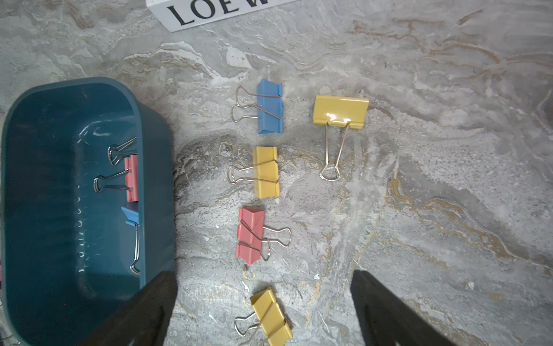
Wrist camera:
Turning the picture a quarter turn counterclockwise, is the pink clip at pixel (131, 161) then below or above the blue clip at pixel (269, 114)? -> Below.
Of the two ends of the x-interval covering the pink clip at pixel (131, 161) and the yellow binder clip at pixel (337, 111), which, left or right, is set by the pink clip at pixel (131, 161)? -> Left.
